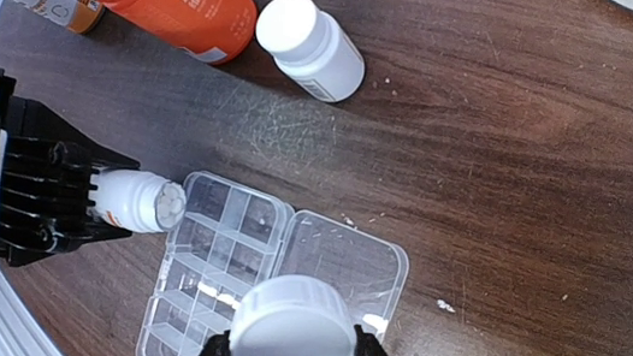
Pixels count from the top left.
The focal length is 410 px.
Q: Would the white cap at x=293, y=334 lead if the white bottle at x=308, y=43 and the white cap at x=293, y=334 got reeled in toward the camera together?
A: yes
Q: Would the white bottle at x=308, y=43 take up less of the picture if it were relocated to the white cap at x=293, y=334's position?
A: no
